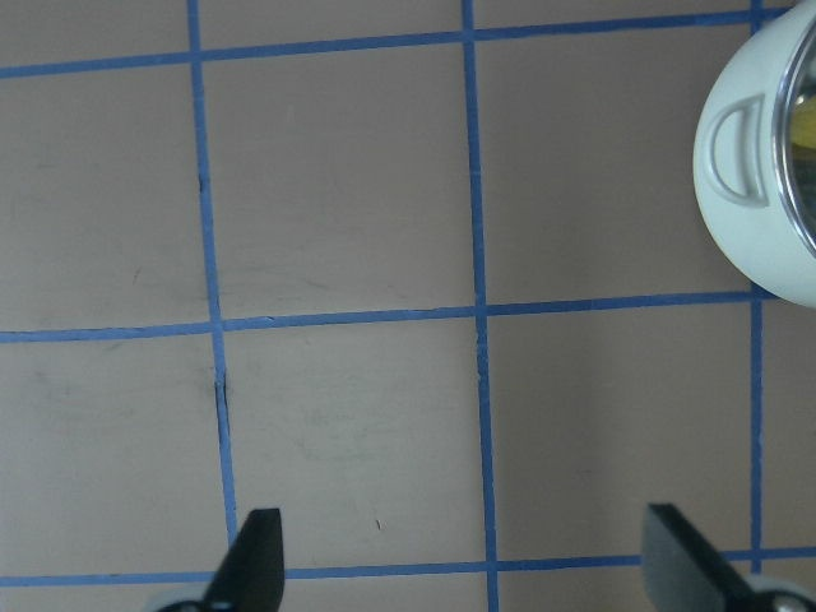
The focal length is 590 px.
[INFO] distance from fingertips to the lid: 0.35 m
